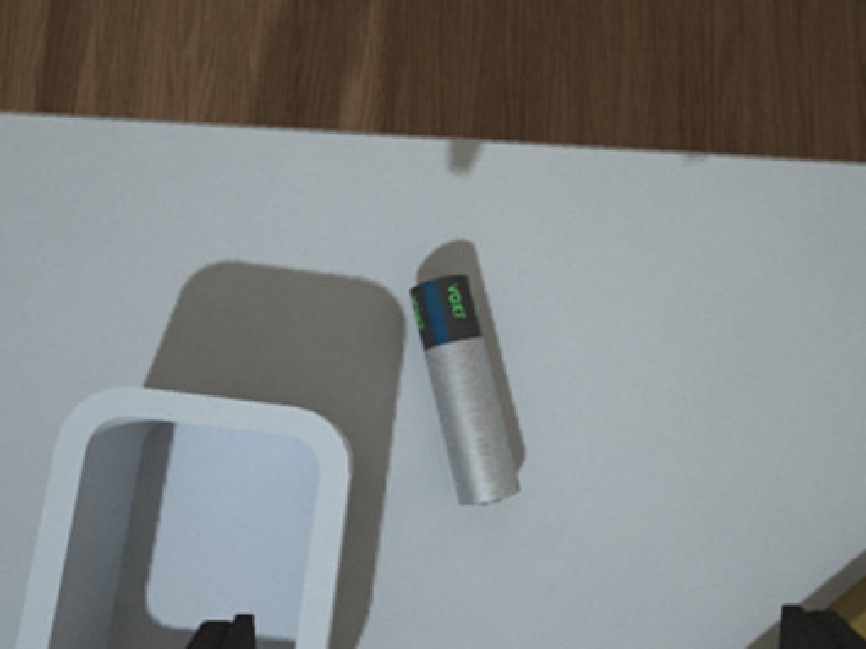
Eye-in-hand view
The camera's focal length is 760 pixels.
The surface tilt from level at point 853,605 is 89°.
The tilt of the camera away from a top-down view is 10°.
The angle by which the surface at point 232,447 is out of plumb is 90°.
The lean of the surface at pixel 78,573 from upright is 0°.
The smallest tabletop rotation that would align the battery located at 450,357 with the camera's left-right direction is 77°.
